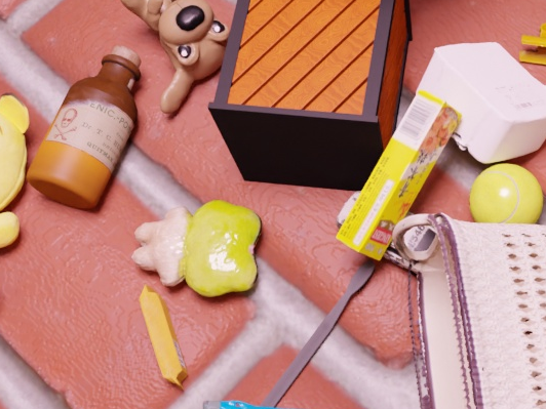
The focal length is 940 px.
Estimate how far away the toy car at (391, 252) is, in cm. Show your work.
Edges: (340, 209), (430, 251)
True size ≈ 8.9 cm
Apparent size = √((430 − 340)² + (251 − 209)²) = 99 px
Depth = focal length × true size ÷ apparent size = 940 × 8.9 ÷ 99 = 84.5 cm
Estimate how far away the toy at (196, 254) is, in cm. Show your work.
Edges: (134, 233), (260, 233)
True size ≈ 11.4 cm
Apparent size = 260 − 134 = 126 px
Depth = focal length × true size ÷ apparent size = 940 × 11.4 ÷ 126 = 85.0 cm
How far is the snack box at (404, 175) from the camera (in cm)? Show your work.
Edges: (441, 99), (355, 251)
True size ≈ 14.9 cm
Apparent size = √((441 − 355)² + (251 − 99)²) = 175 px
Depth = focal length × true size ÷ apparent size = 940 × 14.9 ÷ 175 = 80.0 cm
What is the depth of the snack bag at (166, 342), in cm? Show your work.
Edges: (147, 285), (178, 388)
True size ≈ 9.4 cm
Apparent size = √((178 − 147)² + (388 − 285)²) = 108 px
Depth = focal length × true size ÷ apparent size = 940 × 9.4 ÷ 108 = 81.8 cm
